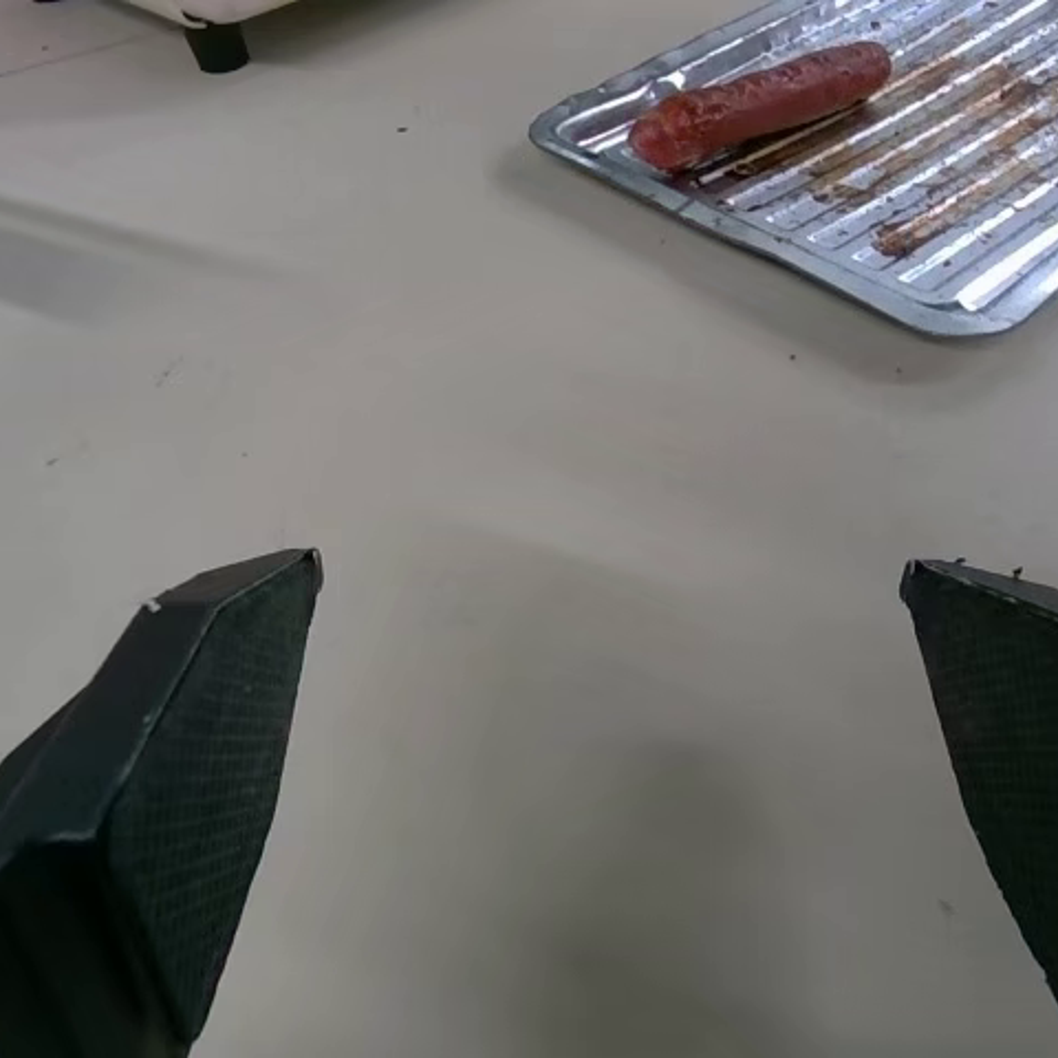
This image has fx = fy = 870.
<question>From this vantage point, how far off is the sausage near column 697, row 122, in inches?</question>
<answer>Around 8.9in.</answer>
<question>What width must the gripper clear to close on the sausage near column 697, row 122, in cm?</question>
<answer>Around 1.6cm.</answer>
